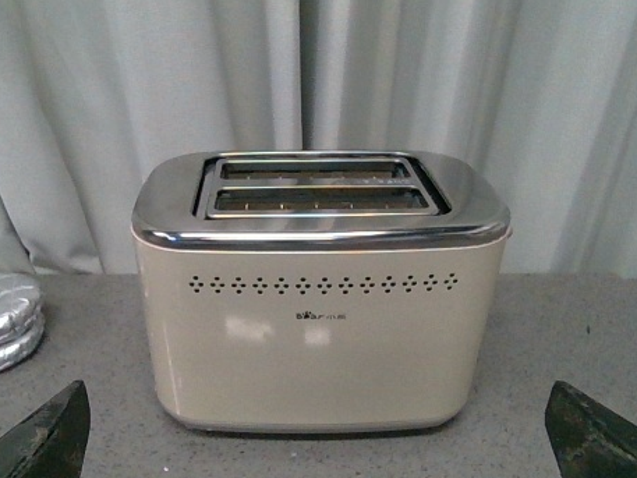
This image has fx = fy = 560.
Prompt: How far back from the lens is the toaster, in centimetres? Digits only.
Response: 34.7

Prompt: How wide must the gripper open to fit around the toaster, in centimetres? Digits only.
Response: 22.9

